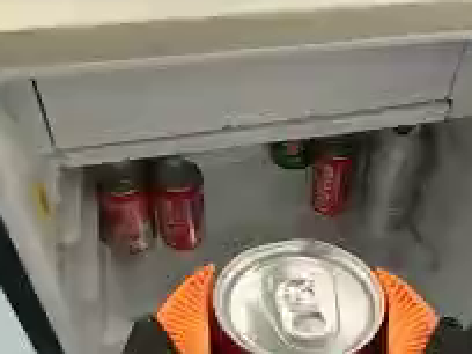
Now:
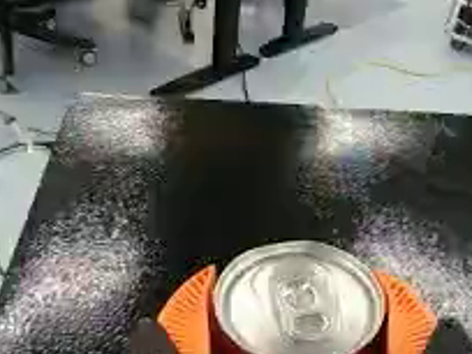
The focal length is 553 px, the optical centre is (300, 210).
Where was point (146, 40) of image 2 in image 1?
out of view
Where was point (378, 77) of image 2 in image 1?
out of view
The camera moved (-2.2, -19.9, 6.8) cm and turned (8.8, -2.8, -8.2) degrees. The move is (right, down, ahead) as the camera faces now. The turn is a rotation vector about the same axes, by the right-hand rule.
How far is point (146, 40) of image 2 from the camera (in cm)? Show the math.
Match in image 1: out of view, so can't triangulate
Depth by eye ≈ 248.2 cm
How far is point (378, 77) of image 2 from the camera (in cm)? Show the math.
Match in image 1: out of view, so can't triangulate
Depth by eye ≈ 253.2 cm
